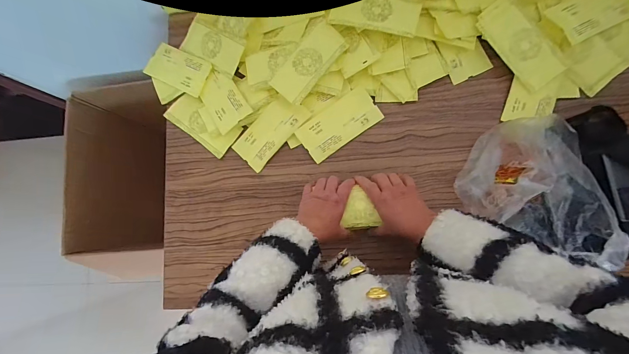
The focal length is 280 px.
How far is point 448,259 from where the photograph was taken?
38.8cm

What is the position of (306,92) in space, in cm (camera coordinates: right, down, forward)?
(-1.6, -17.4, 57.9)

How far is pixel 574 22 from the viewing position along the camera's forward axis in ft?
1.72

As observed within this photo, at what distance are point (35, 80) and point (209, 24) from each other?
0.93 metres

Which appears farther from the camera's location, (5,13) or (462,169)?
(5,13)

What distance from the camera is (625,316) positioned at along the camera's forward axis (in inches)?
9.59

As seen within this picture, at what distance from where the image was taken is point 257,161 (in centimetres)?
61.9

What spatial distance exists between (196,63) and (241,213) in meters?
0.36

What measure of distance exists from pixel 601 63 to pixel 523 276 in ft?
1.68

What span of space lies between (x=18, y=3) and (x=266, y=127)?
977 millimetres

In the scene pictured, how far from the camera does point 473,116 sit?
1.900 ft

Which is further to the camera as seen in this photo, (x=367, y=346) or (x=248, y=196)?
(x=248, y=196)

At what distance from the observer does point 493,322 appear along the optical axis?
202 mm

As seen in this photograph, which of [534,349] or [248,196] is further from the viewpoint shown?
[248,196]

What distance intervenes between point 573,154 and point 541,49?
23.2cm

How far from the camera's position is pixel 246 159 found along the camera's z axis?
24.50 inches

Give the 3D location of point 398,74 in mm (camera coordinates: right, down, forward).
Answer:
(176, -215, 585)

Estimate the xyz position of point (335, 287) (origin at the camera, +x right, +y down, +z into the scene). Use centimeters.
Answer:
(2.3, 12.4, 31.4)

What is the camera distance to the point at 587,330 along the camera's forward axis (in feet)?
0.59

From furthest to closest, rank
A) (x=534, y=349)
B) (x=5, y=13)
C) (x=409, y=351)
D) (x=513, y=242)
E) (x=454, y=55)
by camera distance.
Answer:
(x=5, y=13), (x=454, y=55), (x=513, y=242), (x=409, y=351), (x=534, y=349)

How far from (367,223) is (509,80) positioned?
1.356ft

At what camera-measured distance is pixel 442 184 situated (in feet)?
1.85

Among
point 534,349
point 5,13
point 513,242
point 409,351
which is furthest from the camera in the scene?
point 5,13
